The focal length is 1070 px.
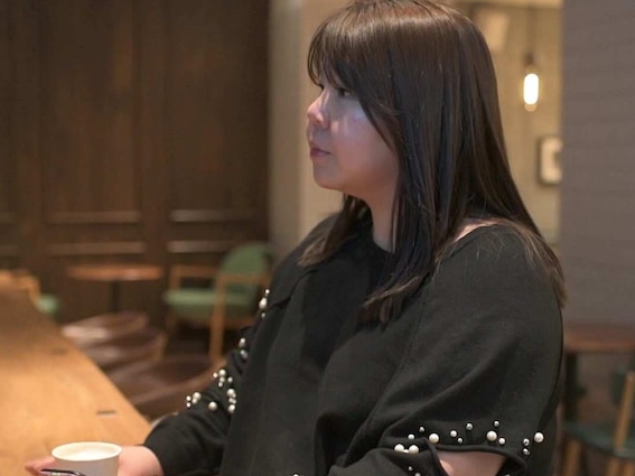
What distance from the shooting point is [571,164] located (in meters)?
5.05

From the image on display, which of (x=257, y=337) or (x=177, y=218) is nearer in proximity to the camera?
(x=257, y=337)

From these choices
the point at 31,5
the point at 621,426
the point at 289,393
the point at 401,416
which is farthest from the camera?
the point at 31,5

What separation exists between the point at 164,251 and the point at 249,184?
35.0 inches

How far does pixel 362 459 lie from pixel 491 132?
0.45 metres

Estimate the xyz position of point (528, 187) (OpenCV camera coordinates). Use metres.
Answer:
(1.81, -0.43, 9.20)

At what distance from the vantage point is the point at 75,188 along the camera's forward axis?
8.29m

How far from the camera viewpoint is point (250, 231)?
8794mm

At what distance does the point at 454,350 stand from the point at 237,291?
7025 millimetres

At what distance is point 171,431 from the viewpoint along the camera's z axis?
1.64m

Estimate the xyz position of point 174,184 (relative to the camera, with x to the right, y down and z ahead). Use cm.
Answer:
(-115, -43, 857)

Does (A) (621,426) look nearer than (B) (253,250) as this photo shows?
Yes

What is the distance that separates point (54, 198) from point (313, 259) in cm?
695

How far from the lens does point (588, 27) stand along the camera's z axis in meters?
4.88

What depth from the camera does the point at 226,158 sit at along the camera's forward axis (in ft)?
28.6

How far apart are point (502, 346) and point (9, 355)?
5.98 feet

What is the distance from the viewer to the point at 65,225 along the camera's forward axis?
8264mm

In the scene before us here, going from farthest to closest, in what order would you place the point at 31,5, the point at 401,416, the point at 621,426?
the point at 31,5
the point at 621,426
the point at 401,416

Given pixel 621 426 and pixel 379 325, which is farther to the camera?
pixel 621 426

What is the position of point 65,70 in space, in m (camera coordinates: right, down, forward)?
(-1.92, -1.28, 8.20)

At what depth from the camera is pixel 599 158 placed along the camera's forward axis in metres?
4.84

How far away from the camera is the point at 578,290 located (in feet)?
16.4

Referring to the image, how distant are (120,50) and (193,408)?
6970 millimetres
